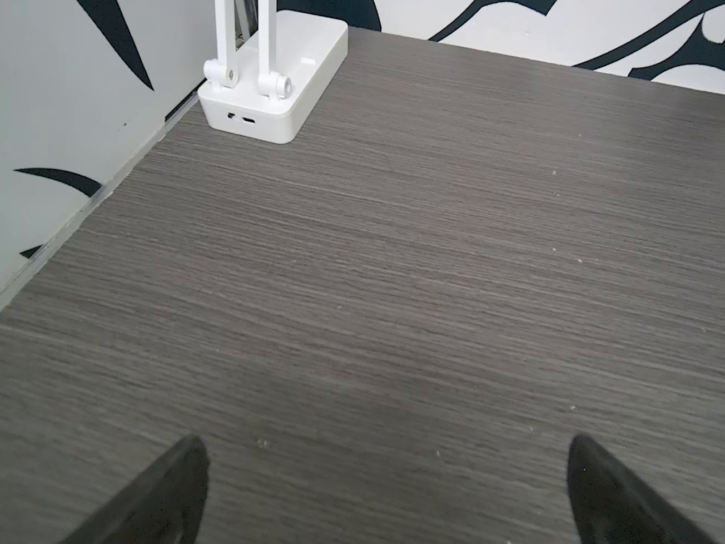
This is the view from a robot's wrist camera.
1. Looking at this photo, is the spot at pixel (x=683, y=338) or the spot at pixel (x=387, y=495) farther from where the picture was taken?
spot at pixel (x=683, y=338)
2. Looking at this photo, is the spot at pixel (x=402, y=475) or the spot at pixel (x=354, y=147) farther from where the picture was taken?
spot at pixel (x=354, y=147)
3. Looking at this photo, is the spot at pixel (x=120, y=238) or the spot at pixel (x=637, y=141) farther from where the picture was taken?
spot at pixel (x=637, y=141)
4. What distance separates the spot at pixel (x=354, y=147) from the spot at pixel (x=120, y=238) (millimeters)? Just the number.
157
